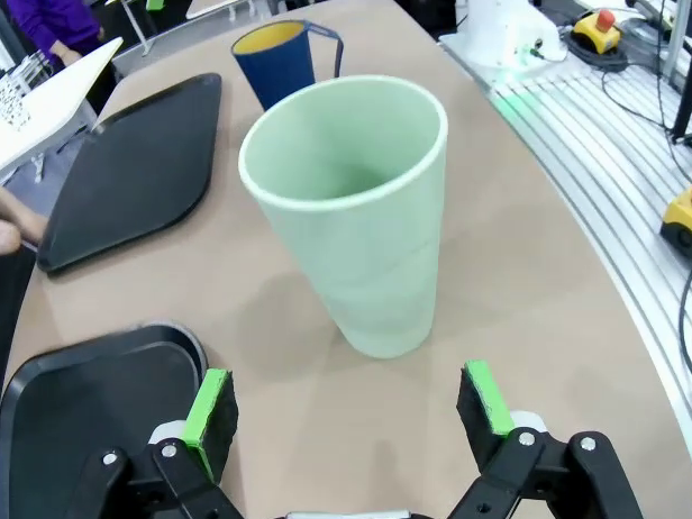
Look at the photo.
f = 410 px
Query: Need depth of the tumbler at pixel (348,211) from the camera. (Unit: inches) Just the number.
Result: 5.4
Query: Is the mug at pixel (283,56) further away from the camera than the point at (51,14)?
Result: No
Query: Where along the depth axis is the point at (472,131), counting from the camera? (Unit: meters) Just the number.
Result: 0.385
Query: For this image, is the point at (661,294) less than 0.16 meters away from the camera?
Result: No
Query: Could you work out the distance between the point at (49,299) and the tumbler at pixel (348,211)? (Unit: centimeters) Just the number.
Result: 42.3
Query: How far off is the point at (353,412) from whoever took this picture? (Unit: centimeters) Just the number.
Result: 25.0
